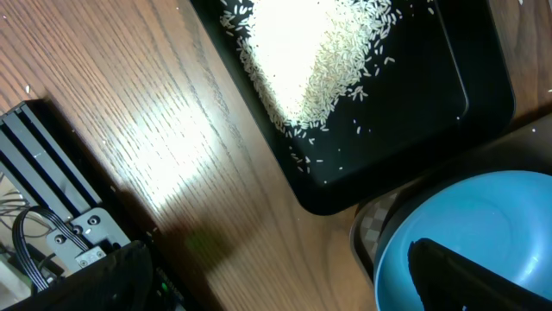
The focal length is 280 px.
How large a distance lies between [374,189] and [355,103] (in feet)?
0.255

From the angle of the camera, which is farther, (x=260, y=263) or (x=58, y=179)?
(x=260, y=263)

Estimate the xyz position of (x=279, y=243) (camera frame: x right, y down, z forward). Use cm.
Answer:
(0.1, 9.0, 29.2)

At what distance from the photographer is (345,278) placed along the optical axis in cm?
30.5

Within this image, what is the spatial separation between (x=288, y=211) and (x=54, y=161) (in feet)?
0.706

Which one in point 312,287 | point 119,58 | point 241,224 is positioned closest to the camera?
point 119,58

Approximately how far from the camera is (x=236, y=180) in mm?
272

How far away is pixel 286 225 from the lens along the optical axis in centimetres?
28.6

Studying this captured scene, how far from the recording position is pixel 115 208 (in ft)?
0.855

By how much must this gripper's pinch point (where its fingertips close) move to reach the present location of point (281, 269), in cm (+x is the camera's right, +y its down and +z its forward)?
(0.4, 8.7, 20.5)

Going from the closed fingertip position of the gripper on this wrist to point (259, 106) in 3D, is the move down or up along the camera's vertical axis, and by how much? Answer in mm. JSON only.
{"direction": "up", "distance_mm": 78}

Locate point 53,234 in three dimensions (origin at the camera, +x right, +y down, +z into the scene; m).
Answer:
(-0.190, 0.066, 0.235)

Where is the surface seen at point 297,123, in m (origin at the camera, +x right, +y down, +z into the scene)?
(0.017, -0.030, 0.254)

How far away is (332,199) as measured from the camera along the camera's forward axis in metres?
0.256

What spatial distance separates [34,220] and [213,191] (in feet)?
0.533

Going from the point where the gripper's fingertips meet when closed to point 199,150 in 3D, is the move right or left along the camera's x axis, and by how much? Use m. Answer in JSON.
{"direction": "left", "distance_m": 0.073}

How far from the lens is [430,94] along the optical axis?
9.82 inches

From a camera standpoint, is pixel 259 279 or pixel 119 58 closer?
pixel 119 58

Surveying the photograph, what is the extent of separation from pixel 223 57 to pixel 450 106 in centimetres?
20.6

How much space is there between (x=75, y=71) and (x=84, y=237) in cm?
14.7

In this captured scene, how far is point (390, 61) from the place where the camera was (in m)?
0.241

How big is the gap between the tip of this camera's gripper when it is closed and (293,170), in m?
0.171

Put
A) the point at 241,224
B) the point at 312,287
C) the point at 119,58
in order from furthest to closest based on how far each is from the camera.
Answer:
the point at 312,287, the point at 241,224, the point at 119,58

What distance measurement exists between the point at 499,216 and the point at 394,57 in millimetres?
196

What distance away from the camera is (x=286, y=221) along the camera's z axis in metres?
0.285

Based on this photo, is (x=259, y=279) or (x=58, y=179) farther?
(x=259, y=279)

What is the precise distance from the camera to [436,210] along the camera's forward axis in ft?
0.911
